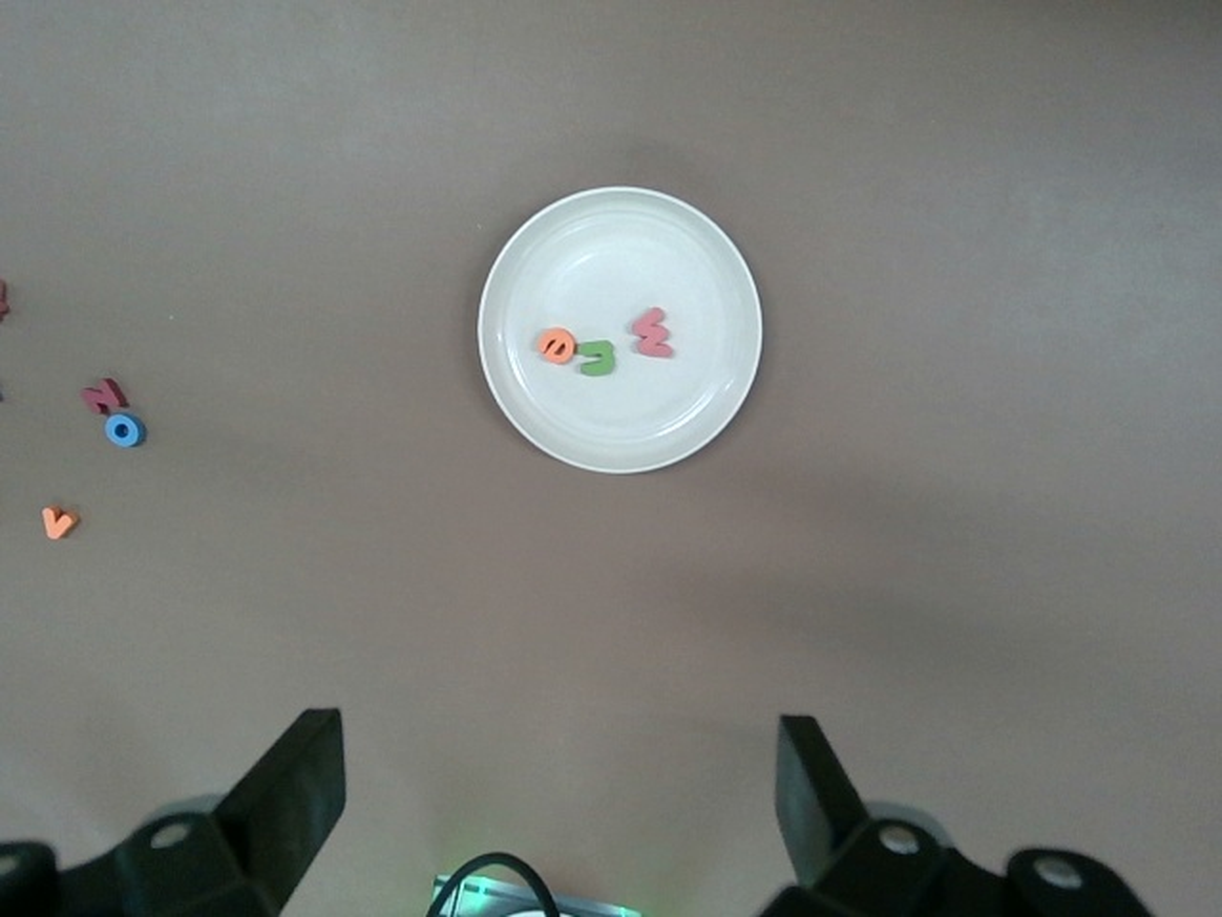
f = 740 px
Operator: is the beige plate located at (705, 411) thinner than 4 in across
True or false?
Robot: False
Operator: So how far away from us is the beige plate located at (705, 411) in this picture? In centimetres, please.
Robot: The depth is 54.0 cm.
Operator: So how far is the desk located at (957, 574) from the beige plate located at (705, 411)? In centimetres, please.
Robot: Best guess: 24.3 cm.
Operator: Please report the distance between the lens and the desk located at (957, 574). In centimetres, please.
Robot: I'd estimate 58.0 cm.
